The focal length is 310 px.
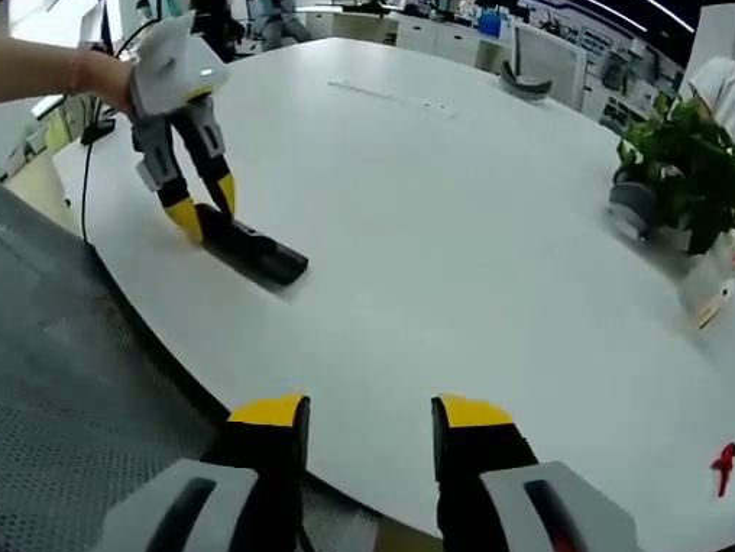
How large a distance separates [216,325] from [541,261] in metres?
0.335

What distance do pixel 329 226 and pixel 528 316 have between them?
0.715ft

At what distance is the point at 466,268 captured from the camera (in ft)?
0.939

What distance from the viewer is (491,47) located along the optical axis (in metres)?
2.024

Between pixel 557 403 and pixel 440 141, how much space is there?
406 millimetres

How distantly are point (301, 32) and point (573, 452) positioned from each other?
362.8cm

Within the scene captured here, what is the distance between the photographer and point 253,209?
1.031 ft

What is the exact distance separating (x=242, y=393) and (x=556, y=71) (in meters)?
1.429

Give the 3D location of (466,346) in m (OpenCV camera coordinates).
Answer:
(0.082, 0.060, 0.236)

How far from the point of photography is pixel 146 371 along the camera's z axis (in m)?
0.212

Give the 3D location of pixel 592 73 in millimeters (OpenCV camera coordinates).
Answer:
(2249, -1970, 1849)

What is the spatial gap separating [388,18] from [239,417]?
325.0cm

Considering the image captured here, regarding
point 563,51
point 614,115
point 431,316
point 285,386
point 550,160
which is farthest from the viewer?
point 614,115

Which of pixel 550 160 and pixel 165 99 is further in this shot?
pixel 550 160

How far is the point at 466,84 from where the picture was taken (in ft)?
2.232

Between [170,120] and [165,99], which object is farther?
[170,120]

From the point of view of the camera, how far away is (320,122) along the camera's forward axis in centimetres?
45.1

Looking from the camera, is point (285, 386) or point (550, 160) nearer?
point (285, 386)

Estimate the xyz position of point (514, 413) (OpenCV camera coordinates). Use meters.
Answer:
(0.116, 0.111, 0.203)

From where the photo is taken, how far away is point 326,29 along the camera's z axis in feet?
7.863

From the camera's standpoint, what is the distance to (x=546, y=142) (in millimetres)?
504

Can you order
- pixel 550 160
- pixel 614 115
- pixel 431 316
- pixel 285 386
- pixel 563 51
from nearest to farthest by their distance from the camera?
pixel 285 386, pixel 431 316, pixel 550 160, pixel 563 51, pixel 614 115

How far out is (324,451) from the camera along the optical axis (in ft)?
0.599
